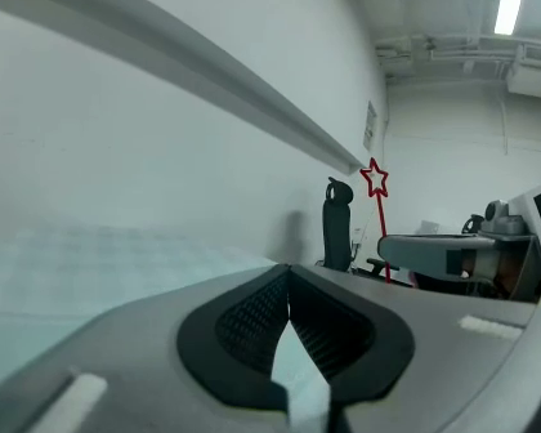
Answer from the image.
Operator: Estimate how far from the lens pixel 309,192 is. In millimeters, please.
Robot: 1565 millimeters
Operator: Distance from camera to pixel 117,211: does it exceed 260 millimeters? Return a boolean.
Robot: True
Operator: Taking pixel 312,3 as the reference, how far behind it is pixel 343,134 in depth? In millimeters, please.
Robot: 705 millimeters
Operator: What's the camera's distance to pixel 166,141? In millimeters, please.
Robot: 680 millimeters
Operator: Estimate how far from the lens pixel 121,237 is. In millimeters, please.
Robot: 593 millimeters
